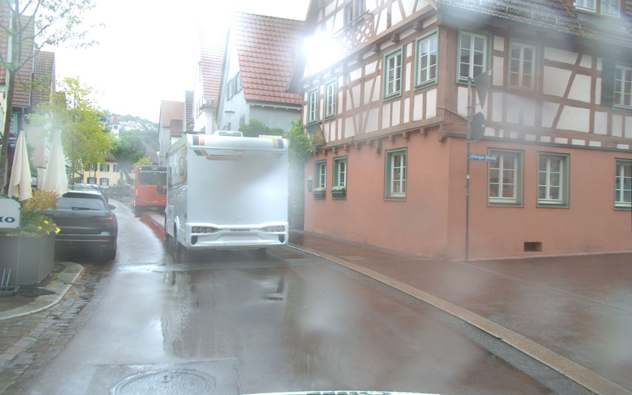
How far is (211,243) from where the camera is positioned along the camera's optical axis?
10862 mm

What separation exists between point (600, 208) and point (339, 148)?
7.80 m

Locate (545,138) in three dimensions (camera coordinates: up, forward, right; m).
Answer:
(1.32, 13.26, 5.59)

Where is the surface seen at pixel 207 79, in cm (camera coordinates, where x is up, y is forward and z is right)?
(882, 4275, -914)

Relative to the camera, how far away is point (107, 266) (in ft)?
35.2

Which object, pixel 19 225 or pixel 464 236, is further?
pixel 464 236

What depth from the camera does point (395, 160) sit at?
575 inches

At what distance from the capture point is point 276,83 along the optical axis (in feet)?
92.9

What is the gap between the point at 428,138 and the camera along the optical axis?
12.9 meters

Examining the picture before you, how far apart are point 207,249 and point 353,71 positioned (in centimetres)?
802

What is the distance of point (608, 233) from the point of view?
13981 millimetres

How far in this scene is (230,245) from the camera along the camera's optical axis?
1099 cm

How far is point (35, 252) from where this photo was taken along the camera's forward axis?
7.82 meters

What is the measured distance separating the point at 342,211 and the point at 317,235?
1.37 m

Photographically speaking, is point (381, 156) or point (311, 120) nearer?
point (381, 156)

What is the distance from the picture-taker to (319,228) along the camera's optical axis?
1896cm

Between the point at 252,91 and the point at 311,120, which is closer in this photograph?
the point at 311,120

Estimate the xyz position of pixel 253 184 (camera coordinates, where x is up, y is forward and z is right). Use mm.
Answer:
(204, 11239, -1430)

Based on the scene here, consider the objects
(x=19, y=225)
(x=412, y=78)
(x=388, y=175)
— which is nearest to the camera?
(x=19, y=225)

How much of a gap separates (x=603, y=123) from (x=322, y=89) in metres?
8.81

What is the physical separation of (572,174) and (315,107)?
357 inches

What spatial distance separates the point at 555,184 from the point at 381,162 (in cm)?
456

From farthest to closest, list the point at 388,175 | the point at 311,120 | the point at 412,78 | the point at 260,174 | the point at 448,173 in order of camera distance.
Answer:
the point at 311,120 > the point at 388,175 > the point at 412,78 > the point at 448,173 > the point at 260,174
